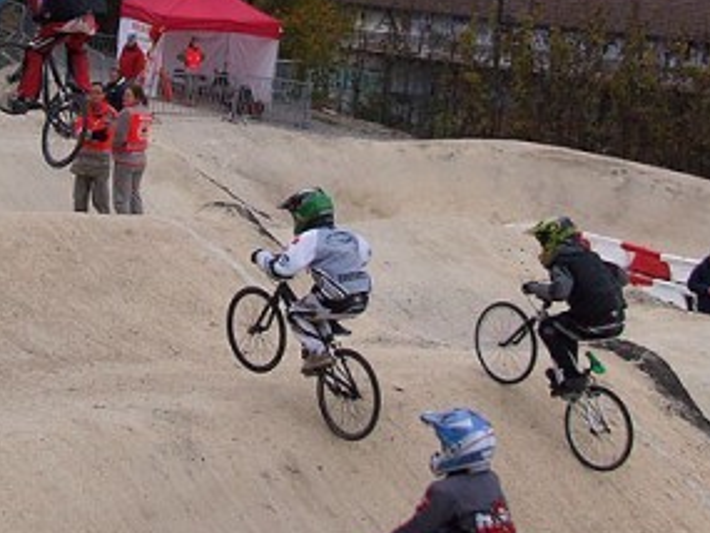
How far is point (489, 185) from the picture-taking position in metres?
29.0

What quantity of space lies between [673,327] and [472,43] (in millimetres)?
23237

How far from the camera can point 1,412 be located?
34.3 ft

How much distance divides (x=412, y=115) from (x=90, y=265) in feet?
102

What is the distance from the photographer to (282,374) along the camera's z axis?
1223 centimetres

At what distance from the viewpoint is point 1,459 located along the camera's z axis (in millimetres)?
9320

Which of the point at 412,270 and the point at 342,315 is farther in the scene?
the point at 412,270

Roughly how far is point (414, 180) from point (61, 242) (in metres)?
14.8

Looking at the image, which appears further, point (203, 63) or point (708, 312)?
point (203, 63)

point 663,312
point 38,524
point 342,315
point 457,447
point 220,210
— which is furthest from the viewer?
point 663,312

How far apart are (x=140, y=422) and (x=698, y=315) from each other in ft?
43.8

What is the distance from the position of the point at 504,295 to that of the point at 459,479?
41.5 ft

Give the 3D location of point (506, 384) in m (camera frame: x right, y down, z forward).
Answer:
(1.23, 0.96, 12.33)

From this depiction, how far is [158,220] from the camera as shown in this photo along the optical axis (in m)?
15.3

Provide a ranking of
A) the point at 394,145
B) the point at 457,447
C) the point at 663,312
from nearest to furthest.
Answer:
1. the point at 457,447
2. the point at 663,312
3. the point at 394,145

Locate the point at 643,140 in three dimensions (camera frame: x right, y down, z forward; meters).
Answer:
(7.82, -3.41, 41.06)

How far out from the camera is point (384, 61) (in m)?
46.5

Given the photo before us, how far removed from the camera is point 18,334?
42.2ft

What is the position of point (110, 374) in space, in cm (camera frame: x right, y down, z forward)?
(-196, 87, 1221)

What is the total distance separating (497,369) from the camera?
1234 cm

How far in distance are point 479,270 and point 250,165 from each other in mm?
6506

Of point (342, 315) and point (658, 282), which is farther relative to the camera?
point (658, 282)

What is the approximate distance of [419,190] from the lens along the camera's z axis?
2828 centimetres
